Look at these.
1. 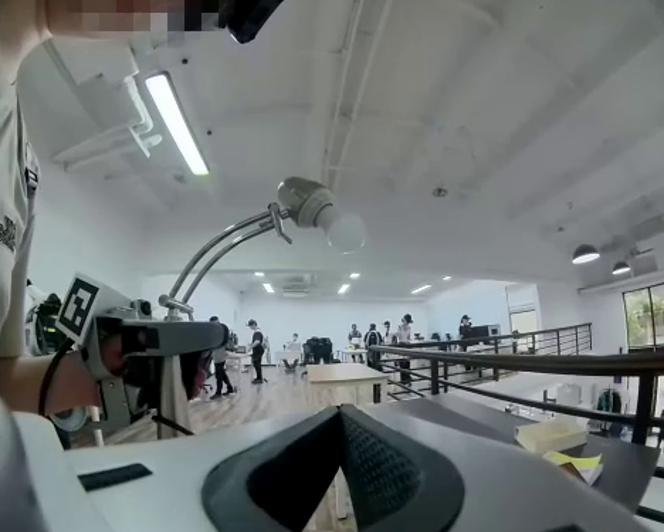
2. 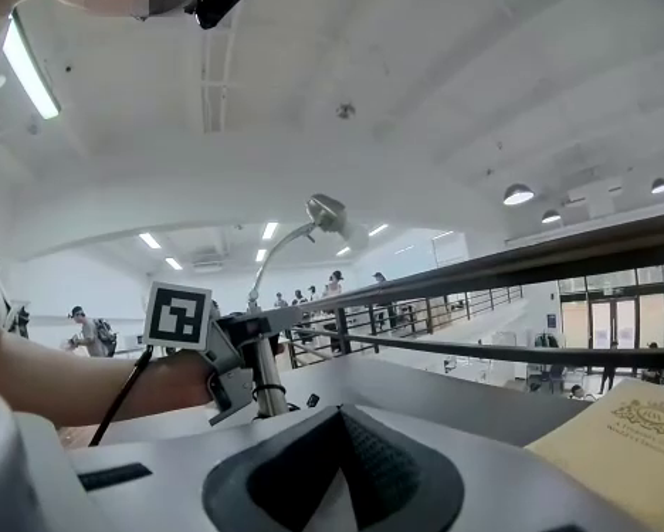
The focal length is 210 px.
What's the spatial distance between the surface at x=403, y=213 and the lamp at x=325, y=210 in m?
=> 3.77
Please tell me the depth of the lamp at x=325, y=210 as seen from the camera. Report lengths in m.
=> 0.37
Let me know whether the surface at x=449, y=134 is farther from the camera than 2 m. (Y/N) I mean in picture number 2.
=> Y.
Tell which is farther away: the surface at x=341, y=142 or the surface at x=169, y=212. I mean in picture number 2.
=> surface at x=341, y=142
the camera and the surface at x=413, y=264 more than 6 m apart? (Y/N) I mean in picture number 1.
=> N.
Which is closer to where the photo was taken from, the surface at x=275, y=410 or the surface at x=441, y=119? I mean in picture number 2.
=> surface at x=275, y=410
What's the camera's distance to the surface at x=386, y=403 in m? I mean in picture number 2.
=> 0.40
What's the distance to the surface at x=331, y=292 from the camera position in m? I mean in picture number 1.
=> 5.52
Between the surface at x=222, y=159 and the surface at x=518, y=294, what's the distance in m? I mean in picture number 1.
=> 7.42
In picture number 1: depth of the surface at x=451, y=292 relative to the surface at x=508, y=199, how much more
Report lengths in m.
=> 1.57
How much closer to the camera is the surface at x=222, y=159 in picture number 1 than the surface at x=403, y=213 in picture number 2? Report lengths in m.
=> 1.09
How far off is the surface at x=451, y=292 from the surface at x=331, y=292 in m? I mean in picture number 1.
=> 3.22
